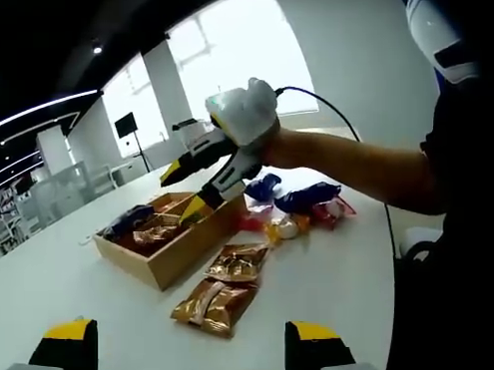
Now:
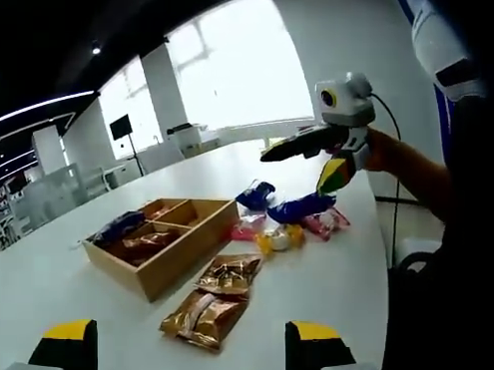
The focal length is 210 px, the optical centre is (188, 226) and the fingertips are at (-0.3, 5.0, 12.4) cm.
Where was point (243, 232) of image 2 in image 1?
[250, 222]
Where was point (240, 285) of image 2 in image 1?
[249, 273]
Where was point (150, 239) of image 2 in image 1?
[159, 232]
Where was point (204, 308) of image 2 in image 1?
[214, 295]
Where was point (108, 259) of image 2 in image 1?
[119, 252]
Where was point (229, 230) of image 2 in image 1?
[237, 221]
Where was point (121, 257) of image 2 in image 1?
[132, 249]
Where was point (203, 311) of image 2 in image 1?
[213, 298]
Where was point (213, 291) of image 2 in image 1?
[223, 279]
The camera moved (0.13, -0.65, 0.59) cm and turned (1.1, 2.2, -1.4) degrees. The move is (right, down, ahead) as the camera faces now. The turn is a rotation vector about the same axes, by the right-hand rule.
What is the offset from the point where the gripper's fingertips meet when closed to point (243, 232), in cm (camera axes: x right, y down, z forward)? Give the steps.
In image 1: (250, 222)
Lens distortion: small
Without the rotation = (250, 222) rotated by (-1.1, -2.2, 1.4) degrees = (241, 227)
Parallax in y = 227 - 232 = -5 px, too small to triangulate
Estimated depth ≈ 30.5 cm
Right of the camera ≈ 8.2 cm
Down from the camera ≈ 1.0 cm
Offset = (right, down, depth) - fingertips = (8.2, 1.0, 30.5) - (-0.3, 5.0, 12.4) = (8.5, -4.0, 18.1) cm
Between the fingers? no
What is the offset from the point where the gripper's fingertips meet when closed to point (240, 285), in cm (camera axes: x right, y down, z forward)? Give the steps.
In image 1: (249, 273)
Lens distortion: small
Without the rotation = (249, 273) rotated by (-1.1, -2.2, 1.4) degrees = (239, 278)
Parallax in y = 278 - 285 = -7 px, too small to triangulate
Estimated depth ≈ 20.6 cm
Right of the camera ≈ 5.4 cm
Down from the camera ≈ 6.1 cm
Offset = (right, down, depth) - fingertips = (5.4, 6.1, 20.6) - (-0.3, 5.0, 12.4) = (5.7, 1.1, 8.2) cm
Between the fingers? no
